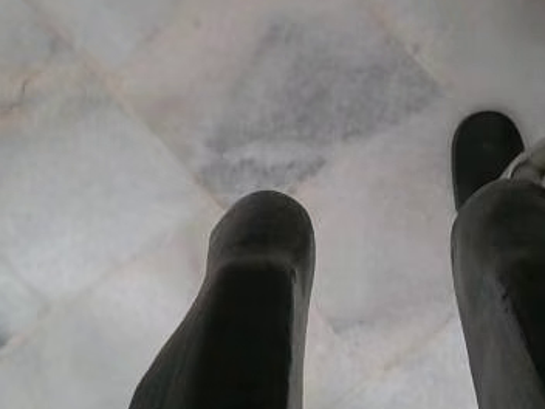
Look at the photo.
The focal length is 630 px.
Let me check the distance from the marble floor seen at (x=150, y=58) to point (x=361, y=113).
Options: 40 cm | 11 cm | 21 cm
21 cm
Let me check the distance from point (x=118, y=22) to point (x=513, y=138).
Options: 56 cm | 39 cm
39 cm
Let me check the distance from point (x=144, y=28) to point (x=133, y=268).
Options: 16 cm | 24 cm
24 cm
Let me check the distance from point (x=412, y=31) to point (x=513, y=79).
Options: 10 cm | 5 cm
10 cm
Range to point (x=513, y=79)?
Options: 242 cm | 148 cm | 90 cm | 55 cm
55 cm
Is point (x=133, y=268) more in the foreground than point (x=513, y=138)?
Options: No | Yes
No
Please report the distance between the lens and point (x=361, y=113).
Options: 59 cm | 87 cm
59 cm
how far away is the marble floor seen at (x=150, y=58) from the camera in this shot
Options: 30 cm | 62 cm | 15 cm
62 cm
